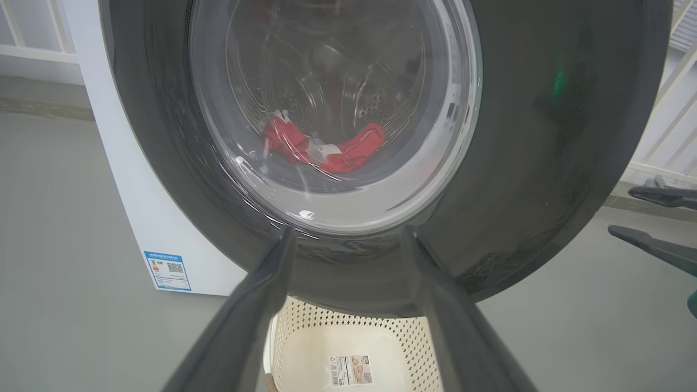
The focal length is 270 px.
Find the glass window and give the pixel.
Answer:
[337,109]

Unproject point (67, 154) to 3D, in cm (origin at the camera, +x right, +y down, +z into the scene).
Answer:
(-99.9, -13.0, 88.9)

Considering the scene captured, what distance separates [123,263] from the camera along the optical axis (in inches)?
23.44

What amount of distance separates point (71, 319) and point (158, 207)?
1.056 feet

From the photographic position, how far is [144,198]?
408 millimetres

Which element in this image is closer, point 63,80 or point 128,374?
point 128,374

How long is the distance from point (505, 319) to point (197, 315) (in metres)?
0.705

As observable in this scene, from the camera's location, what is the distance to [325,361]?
49.1cm

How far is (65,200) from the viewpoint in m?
0.723

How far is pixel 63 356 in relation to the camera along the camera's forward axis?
424 millimetres

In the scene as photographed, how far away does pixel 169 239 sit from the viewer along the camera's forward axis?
0.459 meters

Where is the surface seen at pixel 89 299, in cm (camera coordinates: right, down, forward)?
(-52.9, 22.3, 51.4)

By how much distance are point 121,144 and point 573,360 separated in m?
0.969

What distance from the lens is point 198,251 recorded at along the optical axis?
47.7 centimetres

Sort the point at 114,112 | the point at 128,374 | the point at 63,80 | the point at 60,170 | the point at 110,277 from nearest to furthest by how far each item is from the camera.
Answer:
the point at 114,112 < the point at 128,374 < the point at 110,277 < the point at 60,170 < the point at 63,80

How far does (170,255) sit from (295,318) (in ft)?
0.862

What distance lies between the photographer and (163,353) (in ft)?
1.520
